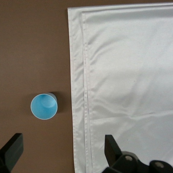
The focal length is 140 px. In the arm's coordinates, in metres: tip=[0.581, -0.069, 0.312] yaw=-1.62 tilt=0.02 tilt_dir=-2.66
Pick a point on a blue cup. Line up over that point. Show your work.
Blue cup: pixel (44, 106)
Where the gripper would land: (68, 96)
Offset right in the image ≈ -0.086 m
Offset up in the image ≈ -0.031 m
Image right, in the arm's axes = (cos(yaw), sin(yaw)) = (cos(-1.62), sin(-1.62)) = (-0.049, -0.999)
Image up, in the arm's axes = (-sin(yaw), cos(yaw)) = (0.999, -0.049)
Move = offset right · image right + offset up · image up = -0.086 · (-0.049, -0.999) + (-0.031) · (0.999, -0.049) = (-0.027, 0.087) m
Target = tip + move = (0.581, -0.069) + (-0.027, 0.087) = (0.554, 0.018) m
Length of the move = √((-0.027)² + 0.087²) = 0.091 m
Already lined up (within 0.02 m)? 0.091 ≥ 0.02, so no
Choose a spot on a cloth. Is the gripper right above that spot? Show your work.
Cloth: pixel (129, 82)
Where the gripper would land: (68, 96)
Offset right in the image ≈ 0.207 m
Offset up in the image ≈ 0.041 m
Image right, in the arm's axes = (cos(yaw), sin(yaw)) = (cos(-1.62), sin(-1.62)) = (-0.049, -0.999)
Image up, in the arm's axes = (-sin(yaw), cos(yaw)) = (0.999, -0.049)
Move = offset right · image right + offset up · image up = 0.207 · (-0.049, -0.999) + 0.041 · (0.999, -0.049) = (0.031, -0.209) m
Target = tip + move = (0.581, -0.069) + (0.031, -0.209) = (0.612, -0.278) m
Length of the move = √(0.031² + (-0.209)²) = 0.211 m
Lined up (within 0.02 m)? 0.211 ≥ 0.02, so no
